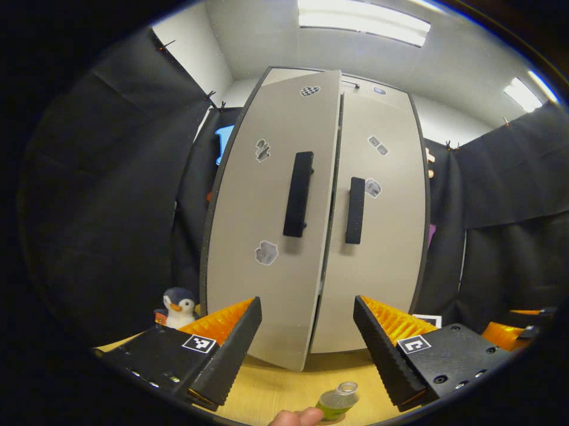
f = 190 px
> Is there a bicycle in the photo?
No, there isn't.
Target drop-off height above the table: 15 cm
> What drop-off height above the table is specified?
15 cm
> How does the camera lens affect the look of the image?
It gives a wide fisheye view with curved lines and dark, rounded edges.
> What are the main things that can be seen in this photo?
A pale two-door cabinet with black handles, a toy penguin, black curtains, gripper jaws with orange pads, and fingertips by a small clear container on a wooden surface.
> what depth is pixel (239,94) at
(Unit: centimeters) Tell me briefly.
It's about 151.0 cm away.
> Next: pixel (467,208) or the toy penguin at (178,308), which is closer to the camera? Tell me briefly.
The closer one is the toy penguin at (178,308).
